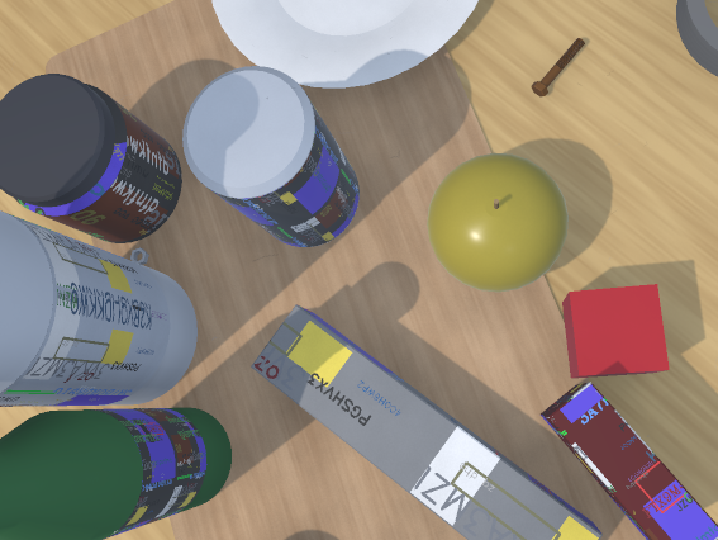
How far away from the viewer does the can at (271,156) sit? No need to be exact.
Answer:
about 339mm
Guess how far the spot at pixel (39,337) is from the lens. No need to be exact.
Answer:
about 305mm
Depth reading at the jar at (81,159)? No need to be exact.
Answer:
about 384mm
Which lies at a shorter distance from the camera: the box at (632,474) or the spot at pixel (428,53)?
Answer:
the box at (632,474)
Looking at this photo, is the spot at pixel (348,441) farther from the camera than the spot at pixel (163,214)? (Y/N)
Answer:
N
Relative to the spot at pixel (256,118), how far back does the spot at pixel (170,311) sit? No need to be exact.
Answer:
about 82mm
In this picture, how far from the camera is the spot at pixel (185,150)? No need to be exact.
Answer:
about 351mm
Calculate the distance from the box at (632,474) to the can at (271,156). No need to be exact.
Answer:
about 220mm
